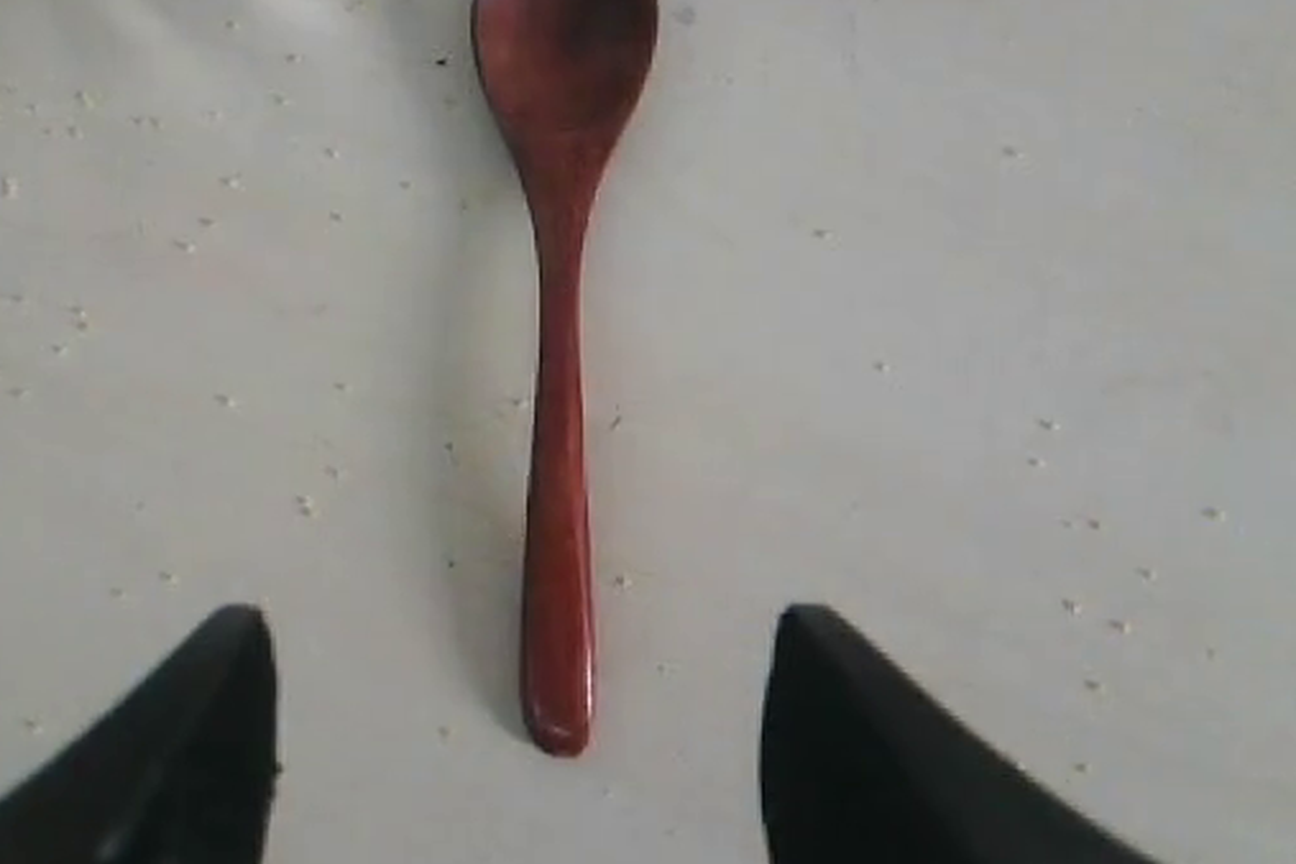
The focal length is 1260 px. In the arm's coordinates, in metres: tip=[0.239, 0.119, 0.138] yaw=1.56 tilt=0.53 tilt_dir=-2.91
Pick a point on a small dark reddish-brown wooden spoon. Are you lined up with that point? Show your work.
Small dark reddish-brown wooden spoon: pixel (558, 310)
Where the gripper would land: (609, 620)
Error right in the picture ≈ -0.012 m
Error up in the picture ≈ 0.066 m
Picture right, in the arm's axes = (cos(yaw), sin(yaw)) = (cos(1.56), sin(1.56)) = (0.011, 1.000)
Picture up, in the arm's axes = (-sin(yaw), cos(yaw)) = (-1.000, 0.011)
Move = error right × picture right + error up × picture up = -0.012 × (0.011, 1.000) + 0.066 × (-1.000, 0.011) = (-0.066, -0.011) m
Target = tip + move = (0.239, 0.119) + (-0.066, -0.011) = (0.173, 0.108) m
Length of the move = √((-0.066)² + (-0.011)²) = 0.067 m
Lined up (within 0.02 m)? 0.067 ≥ 0.02, so no
